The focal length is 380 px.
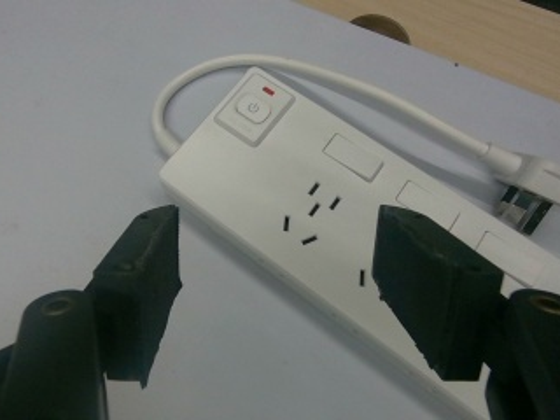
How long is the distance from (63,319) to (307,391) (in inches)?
6.06

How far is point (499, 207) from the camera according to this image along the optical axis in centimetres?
22.1

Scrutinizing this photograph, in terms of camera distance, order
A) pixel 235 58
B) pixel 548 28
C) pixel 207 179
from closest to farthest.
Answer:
1. pixel 207 179
2. pixel 235 58
3. pixel 548 28

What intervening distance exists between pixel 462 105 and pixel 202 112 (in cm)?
16.0

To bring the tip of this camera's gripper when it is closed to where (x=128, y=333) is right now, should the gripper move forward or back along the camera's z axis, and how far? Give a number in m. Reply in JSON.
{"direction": "back", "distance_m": 0.045}

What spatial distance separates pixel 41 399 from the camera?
4.6 centimetres

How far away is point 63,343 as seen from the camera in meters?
0.056

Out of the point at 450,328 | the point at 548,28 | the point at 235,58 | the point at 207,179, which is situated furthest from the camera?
the point at 548,28

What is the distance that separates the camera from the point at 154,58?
24.0 cm

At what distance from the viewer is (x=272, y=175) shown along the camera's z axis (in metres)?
0.196

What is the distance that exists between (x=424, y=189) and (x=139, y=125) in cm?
16.6

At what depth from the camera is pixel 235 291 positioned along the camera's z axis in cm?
20.0

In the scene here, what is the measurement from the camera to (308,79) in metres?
0.243

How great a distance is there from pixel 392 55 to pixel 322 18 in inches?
2.08

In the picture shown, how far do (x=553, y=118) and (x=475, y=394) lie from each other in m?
0.172

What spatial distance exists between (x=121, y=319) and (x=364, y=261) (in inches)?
5.40

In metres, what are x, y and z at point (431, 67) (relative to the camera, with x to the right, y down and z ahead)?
(0.095, -0.091, 0.251)

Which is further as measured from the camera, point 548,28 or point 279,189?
point 548,28

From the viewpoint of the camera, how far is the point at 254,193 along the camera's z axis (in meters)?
0.192

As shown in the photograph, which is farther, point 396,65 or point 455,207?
point 396,65

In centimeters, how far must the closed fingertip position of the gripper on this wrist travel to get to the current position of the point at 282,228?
7.5

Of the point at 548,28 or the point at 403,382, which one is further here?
the point at 548,28

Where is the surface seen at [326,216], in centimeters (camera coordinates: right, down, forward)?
(2.2, 0.3, 19.1)

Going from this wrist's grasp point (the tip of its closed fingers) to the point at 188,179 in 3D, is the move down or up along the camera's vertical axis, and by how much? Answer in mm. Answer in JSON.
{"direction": "up", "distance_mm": 22}

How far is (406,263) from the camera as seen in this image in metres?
0.089

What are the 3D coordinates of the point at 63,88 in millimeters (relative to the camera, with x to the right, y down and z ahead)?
(-138, -78, 229)

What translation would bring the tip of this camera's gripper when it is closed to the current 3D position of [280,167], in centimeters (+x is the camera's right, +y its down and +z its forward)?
(0.2, -2.8, 8.5)
